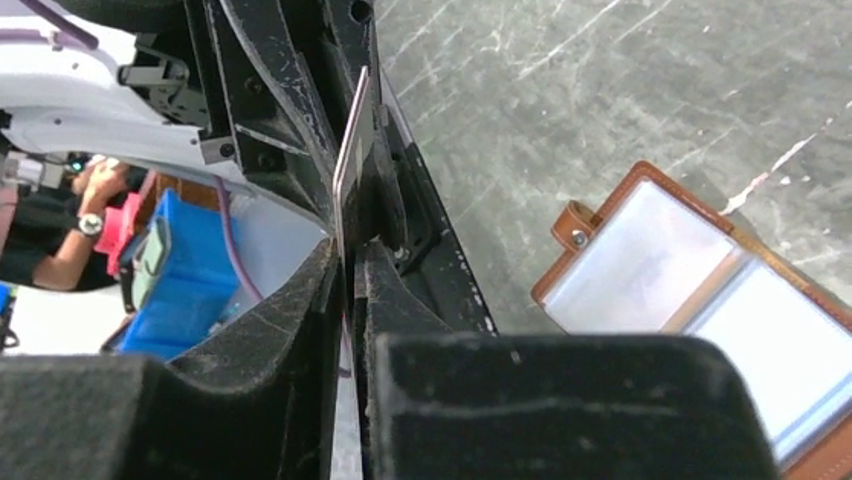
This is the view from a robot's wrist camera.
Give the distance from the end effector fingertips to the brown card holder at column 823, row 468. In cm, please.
22.8 cm in a straight line.
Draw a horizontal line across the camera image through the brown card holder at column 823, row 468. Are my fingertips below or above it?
The fingertips appear above the brown card holder at column 823, row 468 in the camera image.
